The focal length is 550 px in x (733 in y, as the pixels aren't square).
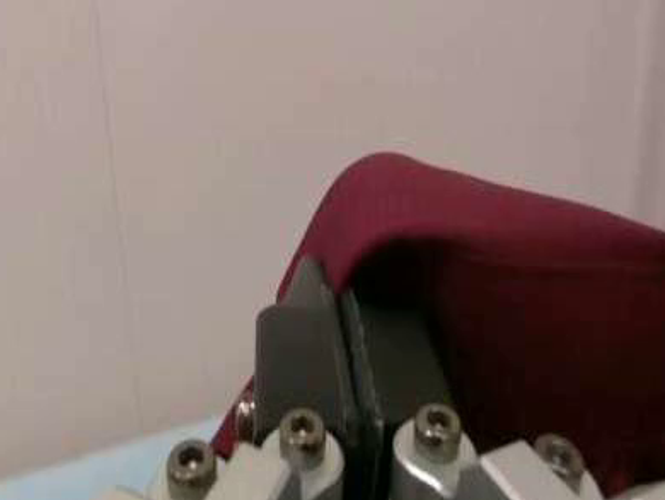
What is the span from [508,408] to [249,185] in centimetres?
47.4

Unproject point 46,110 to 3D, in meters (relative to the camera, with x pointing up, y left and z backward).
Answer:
(0.099, 0.268, -0.498)

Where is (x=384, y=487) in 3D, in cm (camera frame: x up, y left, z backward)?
(-3.3, -0.9, -10.2)

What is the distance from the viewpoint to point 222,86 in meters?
0.56

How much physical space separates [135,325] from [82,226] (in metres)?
0.10

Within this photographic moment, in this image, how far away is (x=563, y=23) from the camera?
0.72 meters

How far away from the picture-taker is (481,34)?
0.68m

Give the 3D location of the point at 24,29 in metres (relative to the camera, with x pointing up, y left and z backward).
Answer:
(0.148, 0.276, -0.477)

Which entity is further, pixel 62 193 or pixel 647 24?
pixel 647 24

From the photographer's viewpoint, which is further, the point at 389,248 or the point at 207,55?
the point at 207,55

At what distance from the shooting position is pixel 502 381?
0.14 metres

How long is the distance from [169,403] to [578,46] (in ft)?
1.97

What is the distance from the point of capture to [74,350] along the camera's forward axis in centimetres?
54.7

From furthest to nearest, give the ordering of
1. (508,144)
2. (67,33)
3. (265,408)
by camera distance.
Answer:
(508,144) > (67,33) > (265,408)

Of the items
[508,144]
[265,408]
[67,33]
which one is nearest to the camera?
[265,408]

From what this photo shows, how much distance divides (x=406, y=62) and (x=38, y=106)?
38.9 cm

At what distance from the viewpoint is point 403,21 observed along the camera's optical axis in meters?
0.63

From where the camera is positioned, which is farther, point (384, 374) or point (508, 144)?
point (508, 144)

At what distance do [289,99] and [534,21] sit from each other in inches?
12.59

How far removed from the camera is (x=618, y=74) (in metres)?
0.78

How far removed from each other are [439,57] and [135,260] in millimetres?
381

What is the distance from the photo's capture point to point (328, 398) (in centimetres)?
10.4

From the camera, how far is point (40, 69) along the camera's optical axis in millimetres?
488
